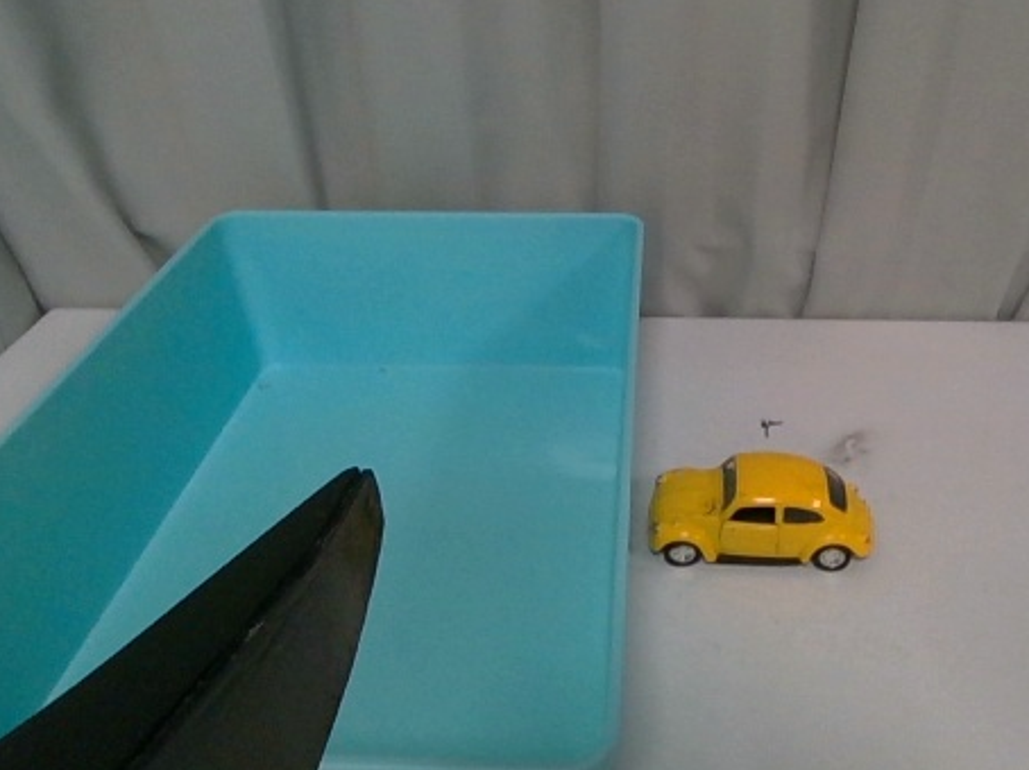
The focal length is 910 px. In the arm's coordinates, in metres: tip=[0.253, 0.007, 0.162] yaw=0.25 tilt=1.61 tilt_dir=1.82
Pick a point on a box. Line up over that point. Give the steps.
Box: pixel (436, 411)
Going straight down, the gripper lands: below the picture
Offset right in the picture: about -0.123 m
Offset up in the picture: about 0.344 m
Picture right, in the arm's axes = (cos(yaw), sin(yaw)) = (cos(0.25), sin(0.25)) = (0.969, 0.247)
Picture up, in the arm's axes = (-sin(yaw), cos(yaw)) = (-0.247, 0.969)
Move = offset right * picture right + offset up * picture up = -0.123 * (0.969, 0.247) + 0.344 * (-0.247, 0.969) = (-0.204, 0.303) m
Target = tip + move = (0.253, 0.007) + (-0.204, 0.303) = (0.049, 0.310) m
Length of the move = sqrt((-0.204)^2 + 0.303^2) = 0.365 m
Lined up before the move (within 0.02 m)? 0.365 >= 0.02, so no
